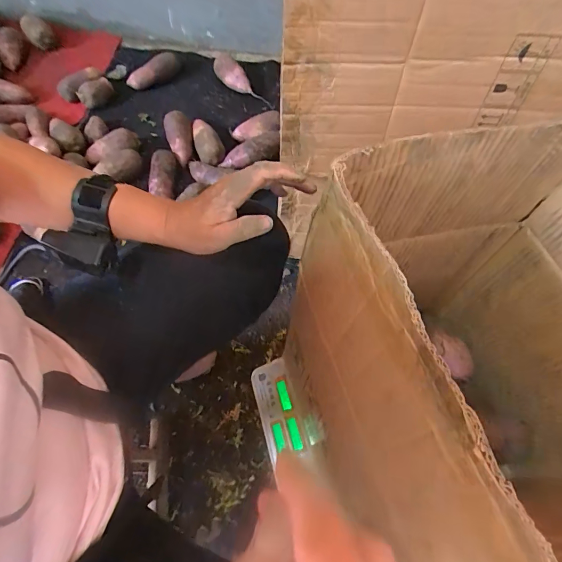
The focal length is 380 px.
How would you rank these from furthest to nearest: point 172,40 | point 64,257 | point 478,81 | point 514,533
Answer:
point 172,40 > point 478,81 > point 64,257 > point 514,533

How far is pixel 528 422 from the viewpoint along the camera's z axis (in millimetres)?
549

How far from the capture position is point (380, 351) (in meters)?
0.30

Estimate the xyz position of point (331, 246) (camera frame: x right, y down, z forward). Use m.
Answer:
(0.048, -0.032, 0.355)

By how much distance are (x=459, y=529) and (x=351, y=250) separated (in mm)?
206

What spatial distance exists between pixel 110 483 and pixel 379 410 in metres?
0.24

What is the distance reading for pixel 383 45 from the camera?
0.48 metres

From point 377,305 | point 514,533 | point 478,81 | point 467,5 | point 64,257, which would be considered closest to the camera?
point 514,533

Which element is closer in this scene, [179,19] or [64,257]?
[64,257]

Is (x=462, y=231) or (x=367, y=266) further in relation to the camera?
(x=462, y=231)

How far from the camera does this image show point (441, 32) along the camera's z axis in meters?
0.45

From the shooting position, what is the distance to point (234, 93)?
1.14m

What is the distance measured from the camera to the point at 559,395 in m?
0.51

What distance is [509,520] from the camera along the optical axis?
19.6cm

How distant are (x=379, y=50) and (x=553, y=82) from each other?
0.812ft

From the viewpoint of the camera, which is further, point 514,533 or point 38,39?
point 38,39

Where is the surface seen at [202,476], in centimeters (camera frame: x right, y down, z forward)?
(-14.0, 34.9, 67.2)

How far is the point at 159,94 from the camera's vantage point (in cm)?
109.8

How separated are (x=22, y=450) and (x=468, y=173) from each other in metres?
0.45

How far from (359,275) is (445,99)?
389 millimetres

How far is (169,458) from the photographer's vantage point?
685mm

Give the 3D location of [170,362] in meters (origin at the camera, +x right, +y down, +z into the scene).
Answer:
(-0.132, 0.097, 0.449)

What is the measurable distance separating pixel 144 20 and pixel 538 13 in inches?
43.37
